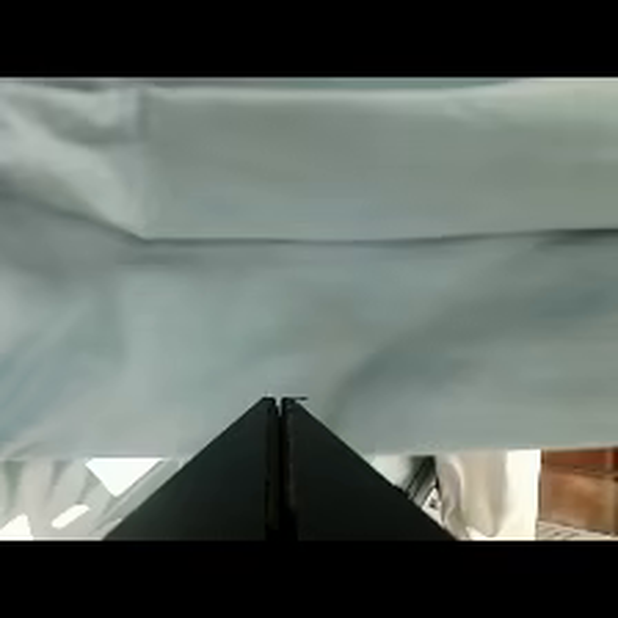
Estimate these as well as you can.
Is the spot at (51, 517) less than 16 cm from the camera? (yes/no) No.
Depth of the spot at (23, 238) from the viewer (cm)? About 25.1 cm from the camera.
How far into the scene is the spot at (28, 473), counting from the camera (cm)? Somewhere near 24.9 cm.
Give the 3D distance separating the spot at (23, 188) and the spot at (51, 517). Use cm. I'd say 12.6 cm.
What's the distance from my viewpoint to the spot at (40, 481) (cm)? Depth: 25.3 cm.
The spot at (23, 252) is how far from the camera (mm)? Estimated at 251 mm.
